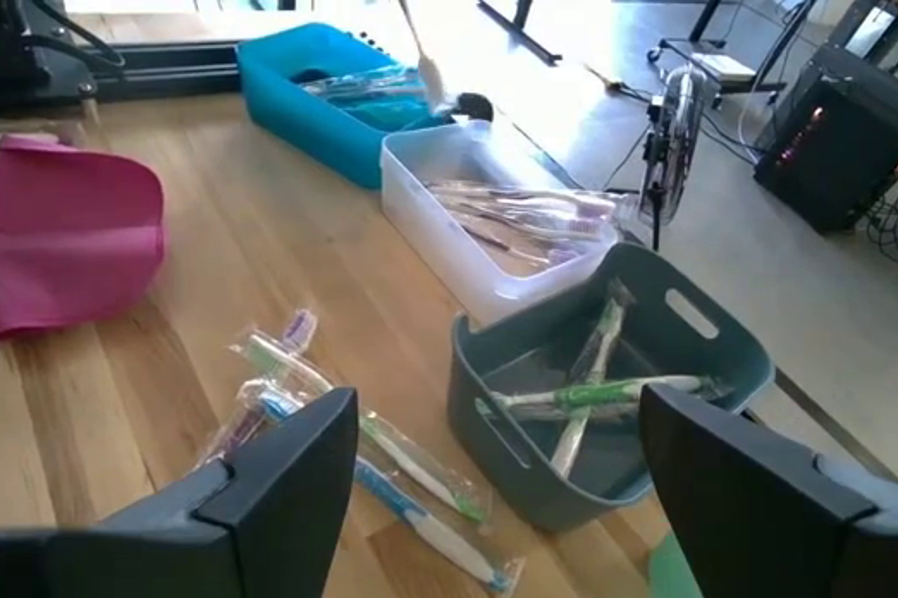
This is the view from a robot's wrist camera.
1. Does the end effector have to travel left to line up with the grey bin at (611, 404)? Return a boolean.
false
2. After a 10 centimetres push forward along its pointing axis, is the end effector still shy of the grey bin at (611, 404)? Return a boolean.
true
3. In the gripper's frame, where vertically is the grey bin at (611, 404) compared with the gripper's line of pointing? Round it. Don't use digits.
down: fourteen centimetres
